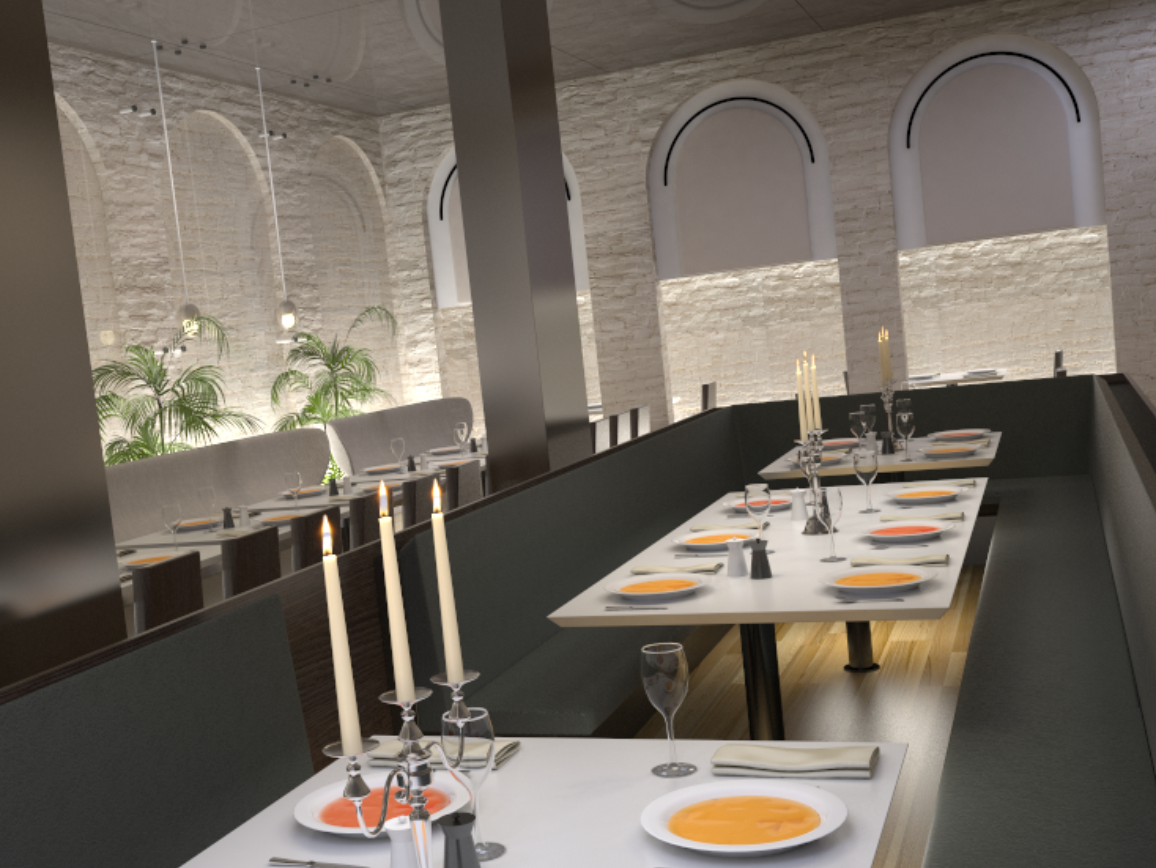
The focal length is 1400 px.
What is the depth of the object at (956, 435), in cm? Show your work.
Opposite edges: (929, 436), (990, 433)
True size ≈ 32.5 cm
Size in pixels = √((990 - 929)² + (436 - 433)²) = 61 px
Distance from the camera = focal length · true size / size in pixels = 1400 · 32.5 / 61 = 745.9 cm
